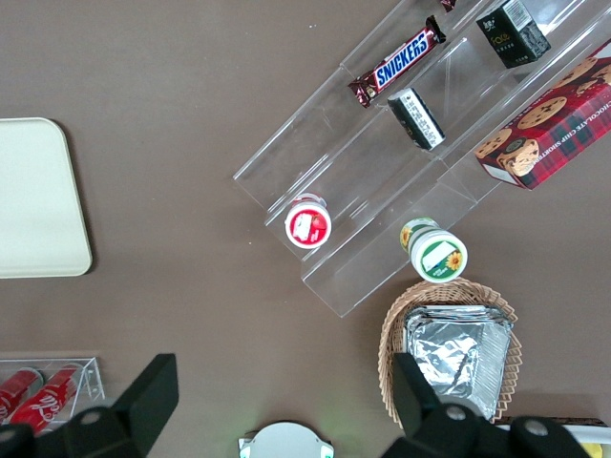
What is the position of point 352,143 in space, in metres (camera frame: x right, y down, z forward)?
(0.061, -0.122, 0.560)

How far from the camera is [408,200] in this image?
1.754 ft

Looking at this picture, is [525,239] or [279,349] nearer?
[525,239]

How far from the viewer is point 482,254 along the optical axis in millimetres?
607

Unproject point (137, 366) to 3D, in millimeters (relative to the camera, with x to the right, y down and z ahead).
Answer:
(-320, 260, 703)

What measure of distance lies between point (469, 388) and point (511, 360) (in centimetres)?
8.6

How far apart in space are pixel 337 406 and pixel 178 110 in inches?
22.43

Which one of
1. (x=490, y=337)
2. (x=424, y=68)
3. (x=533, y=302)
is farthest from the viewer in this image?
(x=533, y=302)

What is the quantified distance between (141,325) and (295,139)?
0.411 meters

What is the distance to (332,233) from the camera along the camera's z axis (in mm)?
574

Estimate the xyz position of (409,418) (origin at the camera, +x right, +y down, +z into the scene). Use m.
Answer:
(0.030, 0.060, 0.119)

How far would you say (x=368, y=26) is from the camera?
523 millimetres

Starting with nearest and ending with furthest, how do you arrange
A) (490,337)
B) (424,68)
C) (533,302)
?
(424,68)
(490,337)
(533,302)

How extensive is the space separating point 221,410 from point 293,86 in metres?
0.577

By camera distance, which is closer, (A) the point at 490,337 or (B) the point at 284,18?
(B) the point at 284,18

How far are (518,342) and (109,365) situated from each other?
695 mm

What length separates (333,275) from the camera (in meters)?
0.543

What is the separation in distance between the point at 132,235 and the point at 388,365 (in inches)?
18.43

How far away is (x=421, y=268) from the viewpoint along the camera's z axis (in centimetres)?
38.1

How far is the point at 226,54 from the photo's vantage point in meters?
0.530

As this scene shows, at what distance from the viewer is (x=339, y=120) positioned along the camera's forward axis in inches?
21.86

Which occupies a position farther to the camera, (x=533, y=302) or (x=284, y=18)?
(x=533, y=302)

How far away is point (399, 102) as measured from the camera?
1.349ft
